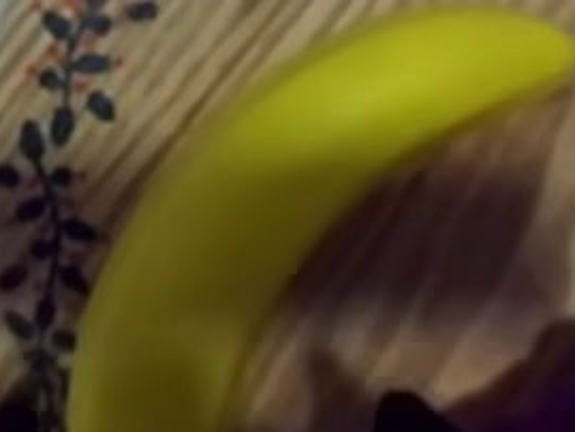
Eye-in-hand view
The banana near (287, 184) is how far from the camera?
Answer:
16.0 cm
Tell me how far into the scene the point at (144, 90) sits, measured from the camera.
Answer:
18.7 cm
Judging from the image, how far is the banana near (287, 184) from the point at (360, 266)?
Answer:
4.2 cm
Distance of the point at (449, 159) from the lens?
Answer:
19.4 cm
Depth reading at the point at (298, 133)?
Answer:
15.9 cm
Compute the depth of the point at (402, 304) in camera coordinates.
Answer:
19.5 cm
